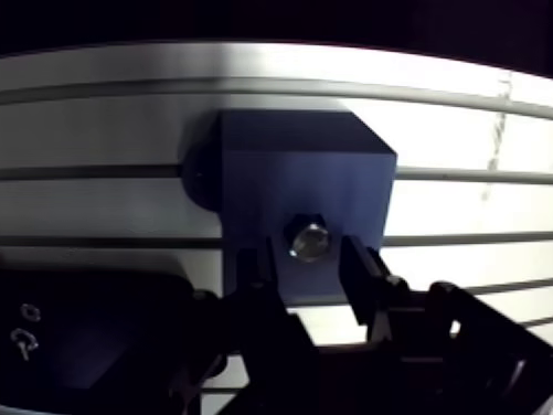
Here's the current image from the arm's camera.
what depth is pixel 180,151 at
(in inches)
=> 9
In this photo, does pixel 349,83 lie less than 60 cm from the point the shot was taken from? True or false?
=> true
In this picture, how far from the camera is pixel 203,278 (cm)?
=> 28
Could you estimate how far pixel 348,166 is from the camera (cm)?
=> 17
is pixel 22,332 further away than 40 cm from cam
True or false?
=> false
